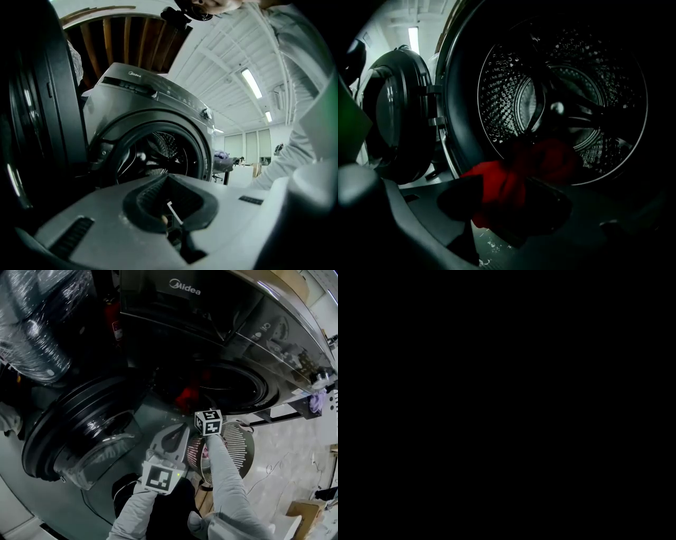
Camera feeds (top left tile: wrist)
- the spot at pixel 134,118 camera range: 21.2 centimetres
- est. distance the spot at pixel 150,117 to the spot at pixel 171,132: 9.0 centimetres
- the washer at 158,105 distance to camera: 24.8 centimetres
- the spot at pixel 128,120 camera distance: 20.3 centimetres
